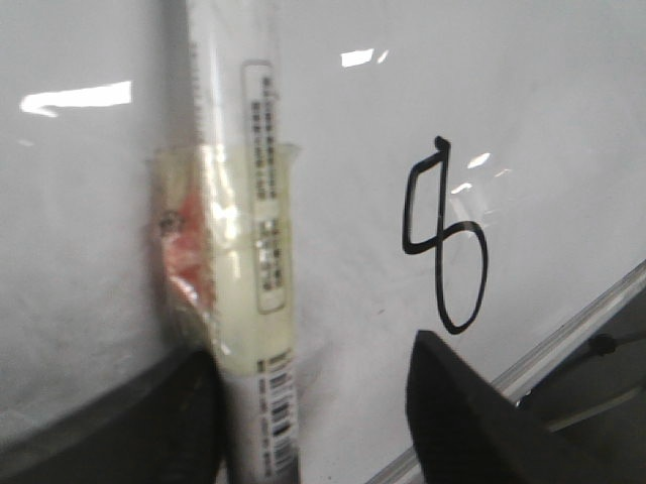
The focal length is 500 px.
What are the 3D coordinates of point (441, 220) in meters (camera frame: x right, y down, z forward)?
(0.040, 0.000, 0.169)

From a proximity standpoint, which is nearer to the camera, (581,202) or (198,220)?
(198,220)

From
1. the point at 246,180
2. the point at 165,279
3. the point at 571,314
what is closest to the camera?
the point at 246,180

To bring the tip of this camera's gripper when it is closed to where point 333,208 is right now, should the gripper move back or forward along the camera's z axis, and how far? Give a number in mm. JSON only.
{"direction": "forward", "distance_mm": 19}

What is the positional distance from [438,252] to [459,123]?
45 millimetres

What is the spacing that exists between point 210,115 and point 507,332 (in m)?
0.19

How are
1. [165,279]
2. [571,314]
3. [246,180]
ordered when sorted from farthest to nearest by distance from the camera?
[571,314], [165,279], [246,180]

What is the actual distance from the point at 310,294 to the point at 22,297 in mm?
70

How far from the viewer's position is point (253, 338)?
90 millimetres

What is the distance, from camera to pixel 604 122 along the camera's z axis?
0.740 feet

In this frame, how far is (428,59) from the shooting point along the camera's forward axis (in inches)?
5.56

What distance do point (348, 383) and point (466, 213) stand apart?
0.07 meters

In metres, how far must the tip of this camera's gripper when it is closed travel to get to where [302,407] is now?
0.04

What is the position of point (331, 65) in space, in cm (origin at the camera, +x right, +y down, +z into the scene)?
(0.2, -3.8, 12.0)

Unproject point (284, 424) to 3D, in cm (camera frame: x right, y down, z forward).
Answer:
(-0.8, 3.9, 9.7)

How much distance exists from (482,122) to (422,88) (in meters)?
0.04

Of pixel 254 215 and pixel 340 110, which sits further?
pixel 340 110

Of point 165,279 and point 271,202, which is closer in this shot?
point 271,202

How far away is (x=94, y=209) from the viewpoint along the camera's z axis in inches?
3.75

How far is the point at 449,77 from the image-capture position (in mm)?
149

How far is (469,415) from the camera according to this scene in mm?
79

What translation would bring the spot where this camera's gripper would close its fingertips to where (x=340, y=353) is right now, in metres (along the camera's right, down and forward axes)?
(0.006, 0.008, 0.038)

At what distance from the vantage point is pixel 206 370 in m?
0.09

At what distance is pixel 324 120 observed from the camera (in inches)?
4.88

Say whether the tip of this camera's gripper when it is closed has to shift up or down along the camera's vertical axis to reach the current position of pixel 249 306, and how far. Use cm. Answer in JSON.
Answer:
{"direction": "up", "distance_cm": 1.8}

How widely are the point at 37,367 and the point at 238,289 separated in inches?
1.75

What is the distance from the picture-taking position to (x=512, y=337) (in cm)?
23.2
